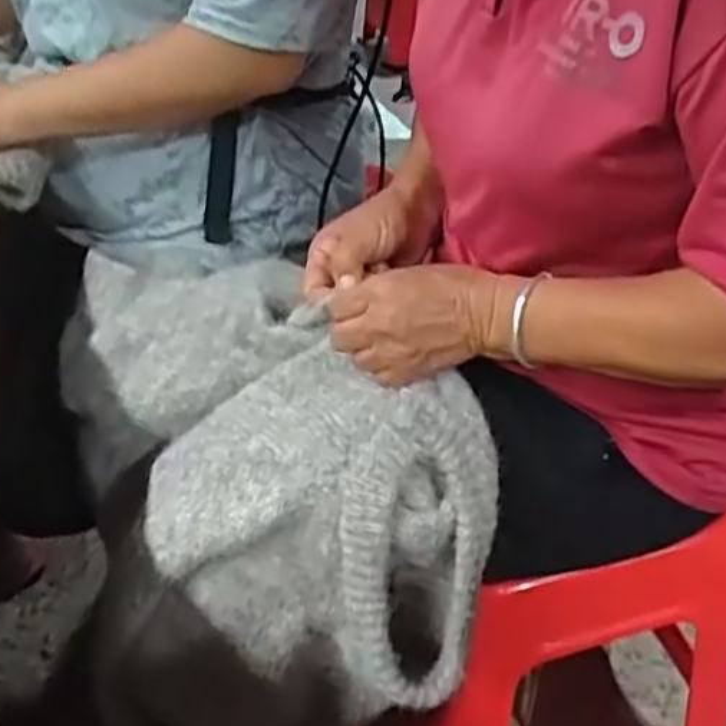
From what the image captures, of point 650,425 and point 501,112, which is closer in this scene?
point 501,112

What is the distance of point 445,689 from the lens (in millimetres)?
604

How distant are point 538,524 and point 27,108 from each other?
0.537m

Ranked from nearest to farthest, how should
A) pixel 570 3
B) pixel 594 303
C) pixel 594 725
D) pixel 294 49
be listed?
pixel 570 3 < pixel 594 303 < pixel 294 49 < pixel 594 725

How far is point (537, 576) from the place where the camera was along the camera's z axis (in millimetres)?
708

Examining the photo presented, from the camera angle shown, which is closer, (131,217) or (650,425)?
(650,425)

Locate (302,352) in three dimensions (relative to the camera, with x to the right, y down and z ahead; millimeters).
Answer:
(-44, -8, 668)

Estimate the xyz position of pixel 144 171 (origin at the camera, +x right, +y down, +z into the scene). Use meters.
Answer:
(-0.201, -0.177, 0.851)

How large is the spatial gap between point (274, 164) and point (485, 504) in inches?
16.47

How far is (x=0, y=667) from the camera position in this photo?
4.057ft

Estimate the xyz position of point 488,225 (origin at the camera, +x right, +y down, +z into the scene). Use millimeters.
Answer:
(82, -90, 592)

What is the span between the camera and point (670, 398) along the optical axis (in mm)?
629

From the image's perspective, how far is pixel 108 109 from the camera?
0.785 meters

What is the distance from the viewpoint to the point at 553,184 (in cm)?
53.1

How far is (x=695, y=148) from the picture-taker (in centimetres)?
48.3

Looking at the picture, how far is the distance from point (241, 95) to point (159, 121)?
7.6cm

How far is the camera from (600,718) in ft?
3.665

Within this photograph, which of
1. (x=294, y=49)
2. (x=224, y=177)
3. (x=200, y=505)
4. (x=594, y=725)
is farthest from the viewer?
(x=594, y=725)

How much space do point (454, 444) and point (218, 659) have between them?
0.222m

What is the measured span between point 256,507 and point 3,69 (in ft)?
1.739

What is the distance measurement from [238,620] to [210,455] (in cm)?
11.2

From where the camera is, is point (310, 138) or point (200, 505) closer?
point (200, 505)

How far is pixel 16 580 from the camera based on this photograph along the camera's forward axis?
1.310 metres
